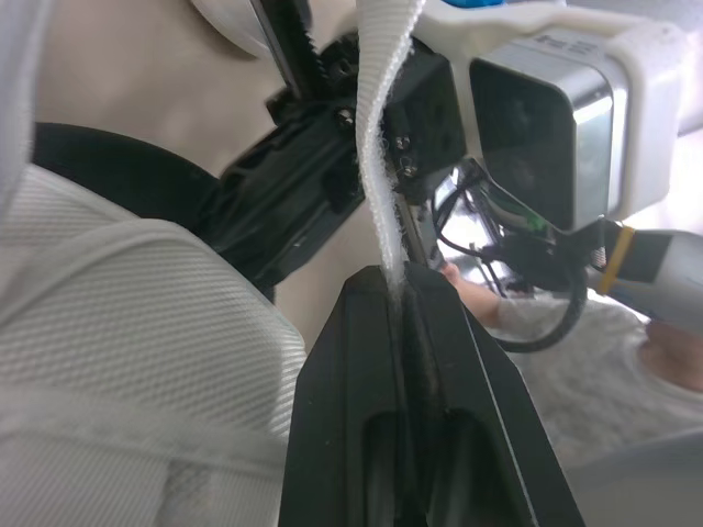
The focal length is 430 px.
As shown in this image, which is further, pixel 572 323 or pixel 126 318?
pixel 572 323

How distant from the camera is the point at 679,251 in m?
0.29

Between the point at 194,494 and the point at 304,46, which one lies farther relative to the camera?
the point at 304,46

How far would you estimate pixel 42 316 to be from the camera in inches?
2.80

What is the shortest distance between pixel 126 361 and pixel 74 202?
3.5 centimetres

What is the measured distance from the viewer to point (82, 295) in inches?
2.99

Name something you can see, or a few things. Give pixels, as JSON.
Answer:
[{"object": "strap", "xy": [374, 144]}]

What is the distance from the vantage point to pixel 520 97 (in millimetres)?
100

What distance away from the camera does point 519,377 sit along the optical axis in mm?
64

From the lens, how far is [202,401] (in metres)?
0.08

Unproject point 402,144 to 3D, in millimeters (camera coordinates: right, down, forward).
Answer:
(14, -34, 127)

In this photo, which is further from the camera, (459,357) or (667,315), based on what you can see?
(667,315)

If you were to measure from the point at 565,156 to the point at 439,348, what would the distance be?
0.192 feet

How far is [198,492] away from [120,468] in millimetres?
14

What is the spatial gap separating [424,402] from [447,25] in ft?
0.36

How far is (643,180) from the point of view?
99mm

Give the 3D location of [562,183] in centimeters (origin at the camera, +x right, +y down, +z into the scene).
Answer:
(4.8, -1.8, 10.1)

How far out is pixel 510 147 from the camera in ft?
0.38
